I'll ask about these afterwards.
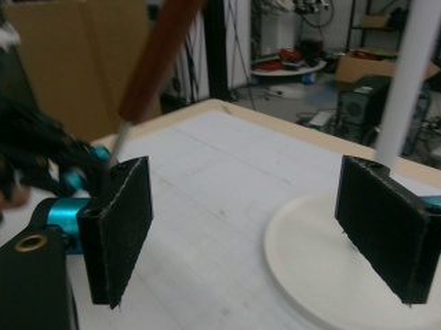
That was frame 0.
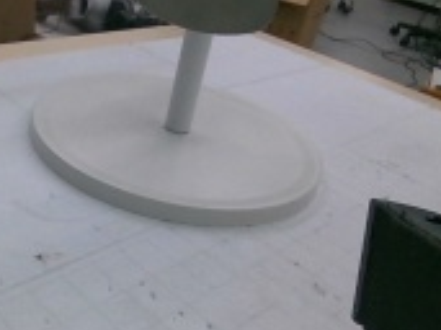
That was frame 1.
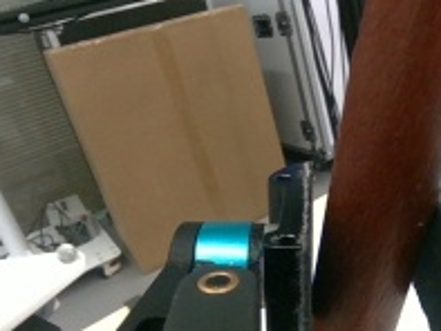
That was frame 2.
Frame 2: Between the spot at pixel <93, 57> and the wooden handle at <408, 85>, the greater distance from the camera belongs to the spot at pixel <93, 57>.
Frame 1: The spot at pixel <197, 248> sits one foot from the camera.
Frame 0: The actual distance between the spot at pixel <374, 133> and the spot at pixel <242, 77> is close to five feet.
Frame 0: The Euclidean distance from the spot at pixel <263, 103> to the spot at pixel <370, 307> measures eight feet.
